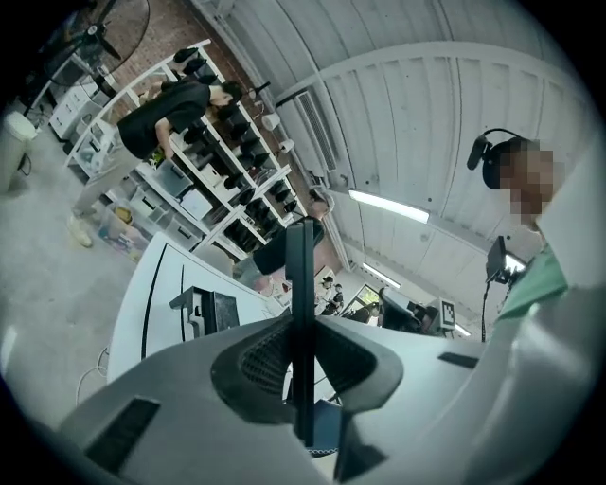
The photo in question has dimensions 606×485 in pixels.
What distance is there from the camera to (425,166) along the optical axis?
132.9 centimetres

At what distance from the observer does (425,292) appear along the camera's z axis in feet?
8.992

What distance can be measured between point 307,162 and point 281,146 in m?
0.856

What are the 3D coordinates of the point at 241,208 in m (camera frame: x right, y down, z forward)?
(-0.839, -0.491, 1.859)

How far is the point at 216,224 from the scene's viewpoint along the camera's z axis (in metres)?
1.947

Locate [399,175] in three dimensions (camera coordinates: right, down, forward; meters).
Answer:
(1.400, -1.001, 1.737)

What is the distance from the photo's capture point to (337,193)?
2930mm

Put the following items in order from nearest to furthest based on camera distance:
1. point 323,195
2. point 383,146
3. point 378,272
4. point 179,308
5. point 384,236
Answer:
point 179,308 → point 323,195 → point 383,146 → point 384,236 → point 378,272

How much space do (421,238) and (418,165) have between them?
1370 millimetres

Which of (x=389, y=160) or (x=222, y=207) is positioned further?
(x=222, y=207)

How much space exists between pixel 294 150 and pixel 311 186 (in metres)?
0.874

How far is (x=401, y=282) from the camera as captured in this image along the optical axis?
3.494 meters

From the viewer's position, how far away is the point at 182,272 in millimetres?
367

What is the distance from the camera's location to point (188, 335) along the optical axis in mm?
219

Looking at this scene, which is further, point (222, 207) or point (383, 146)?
point (222, 207)

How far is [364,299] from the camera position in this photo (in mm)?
4906

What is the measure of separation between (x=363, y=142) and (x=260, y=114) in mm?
1537

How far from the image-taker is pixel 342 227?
4.387 m

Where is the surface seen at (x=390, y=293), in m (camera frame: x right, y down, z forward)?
(0.193, 0.108, 0.278)

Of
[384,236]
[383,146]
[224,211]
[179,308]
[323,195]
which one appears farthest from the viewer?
[384,236]

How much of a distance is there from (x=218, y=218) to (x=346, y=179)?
85.96 inches

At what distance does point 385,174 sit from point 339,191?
108.2 centimetres

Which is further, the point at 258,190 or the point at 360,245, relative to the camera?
the point at 360,245
